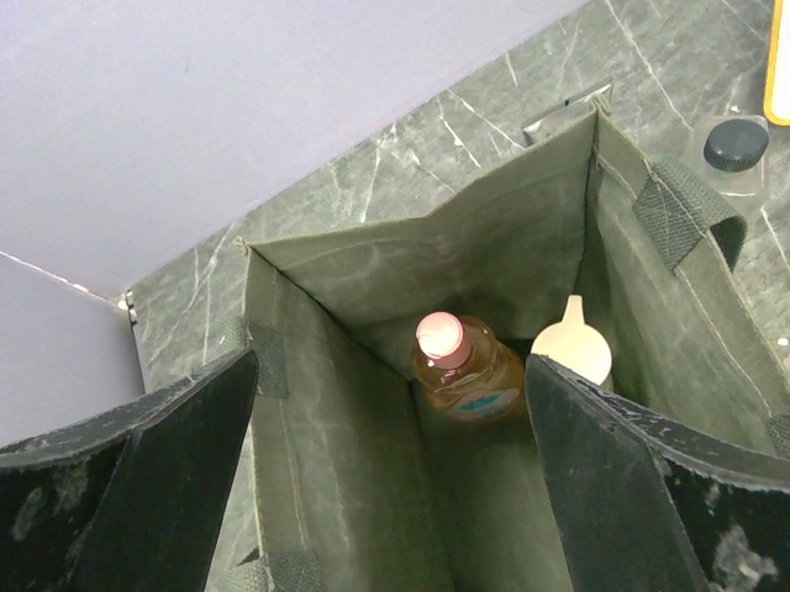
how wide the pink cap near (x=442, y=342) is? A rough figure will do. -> 3 cm
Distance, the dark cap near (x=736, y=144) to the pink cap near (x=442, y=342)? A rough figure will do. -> 24 cm
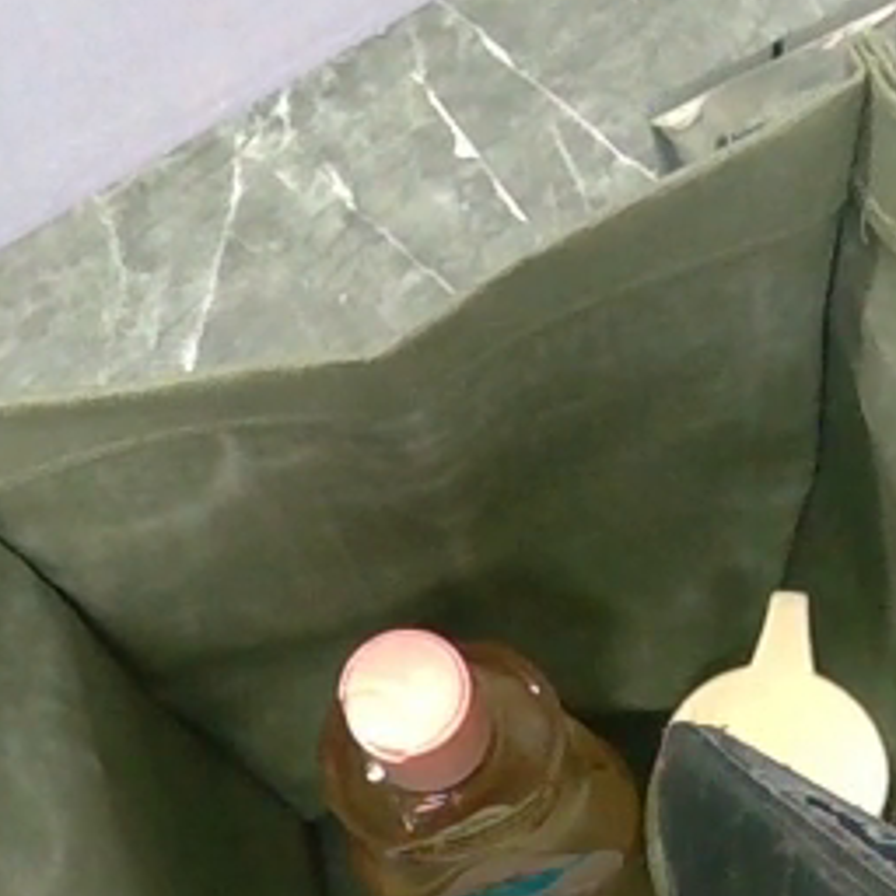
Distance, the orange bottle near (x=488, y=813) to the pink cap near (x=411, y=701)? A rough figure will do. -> 5 cm
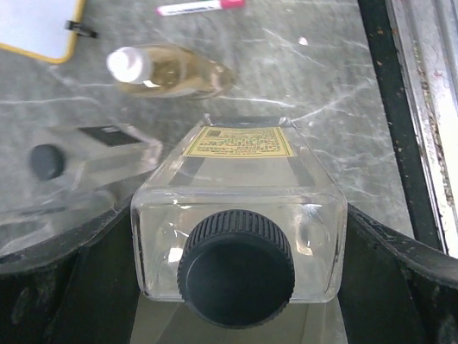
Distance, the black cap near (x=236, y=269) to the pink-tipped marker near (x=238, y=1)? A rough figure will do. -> 41 cm
